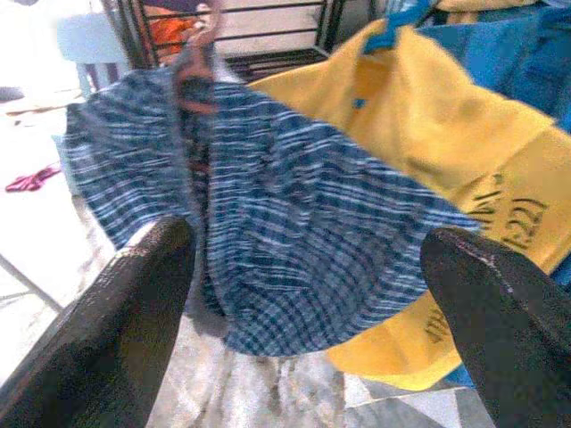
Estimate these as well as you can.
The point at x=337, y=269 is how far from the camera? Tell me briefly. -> Roughly 33.9 centimeters.
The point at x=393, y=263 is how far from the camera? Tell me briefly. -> Roughly 30.1 centimeters.
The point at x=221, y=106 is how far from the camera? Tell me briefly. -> Roughly 25.9 centimeters.
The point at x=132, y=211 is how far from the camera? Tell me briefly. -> Roughly 38.4 centimeters.
